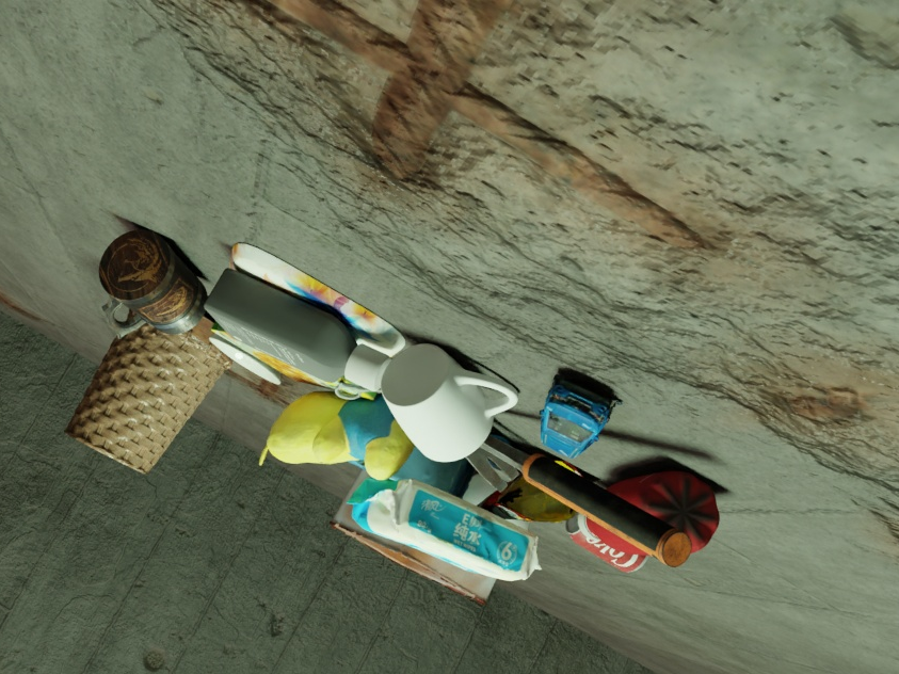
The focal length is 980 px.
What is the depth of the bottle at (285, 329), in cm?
91.7
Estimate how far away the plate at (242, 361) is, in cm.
121.7
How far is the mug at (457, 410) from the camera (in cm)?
88.6
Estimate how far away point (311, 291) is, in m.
0.956
